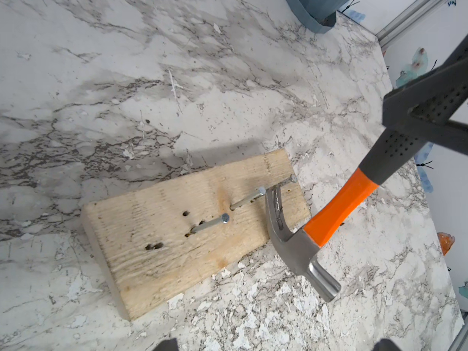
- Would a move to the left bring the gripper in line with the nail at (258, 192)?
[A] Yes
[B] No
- A
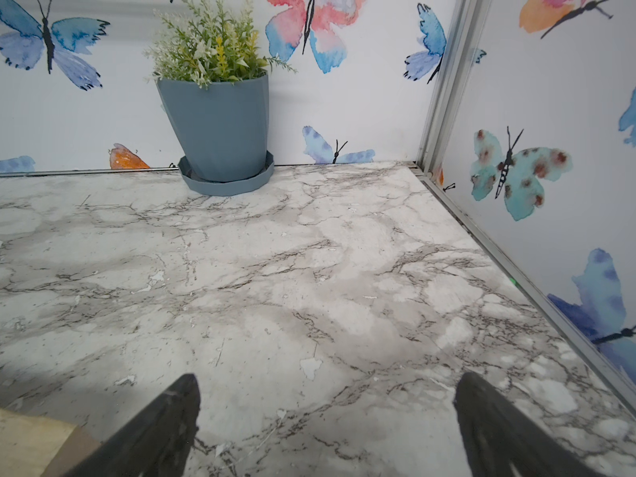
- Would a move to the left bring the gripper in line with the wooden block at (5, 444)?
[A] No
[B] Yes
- B
